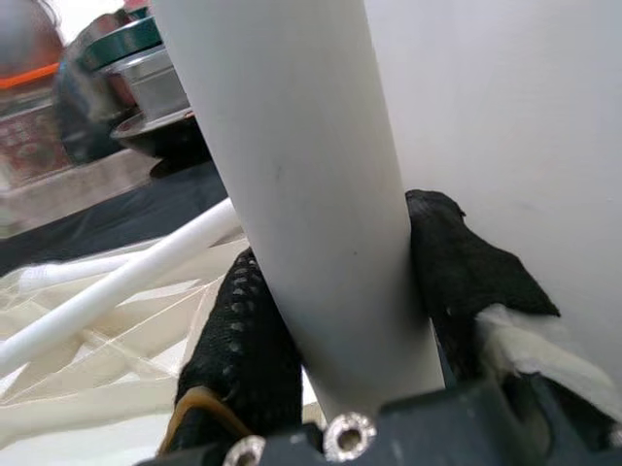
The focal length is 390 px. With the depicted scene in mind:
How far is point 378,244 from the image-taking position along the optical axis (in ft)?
0.228

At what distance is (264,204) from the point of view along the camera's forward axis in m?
0.065

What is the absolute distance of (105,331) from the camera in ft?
0.822

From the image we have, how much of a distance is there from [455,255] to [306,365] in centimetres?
4.0

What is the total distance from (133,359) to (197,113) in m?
0.205

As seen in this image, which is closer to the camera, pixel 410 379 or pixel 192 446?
pixel 192 446

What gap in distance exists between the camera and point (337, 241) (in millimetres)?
66

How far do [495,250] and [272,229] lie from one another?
39 millimetres

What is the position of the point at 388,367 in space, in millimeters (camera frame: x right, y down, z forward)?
(15, 28, 80)

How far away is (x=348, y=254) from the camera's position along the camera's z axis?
0.222 ft

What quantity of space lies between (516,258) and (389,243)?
21 mm

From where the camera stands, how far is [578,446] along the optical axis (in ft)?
0.178

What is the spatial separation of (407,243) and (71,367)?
0.222m

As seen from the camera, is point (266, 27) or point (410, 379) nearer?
point (266, 27)

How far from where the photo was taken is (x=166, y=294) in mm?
282

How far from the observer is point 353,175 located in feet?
0.208

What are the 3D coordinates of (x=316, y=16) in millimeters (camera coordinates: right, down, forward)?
(1, -30, 56)

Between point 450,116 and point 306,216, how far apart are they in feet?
0.831

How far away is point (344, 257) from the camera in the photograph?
68 mm

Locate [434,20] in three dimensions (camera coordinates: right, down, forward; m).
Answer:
(0.090, -0.151, 0.289)
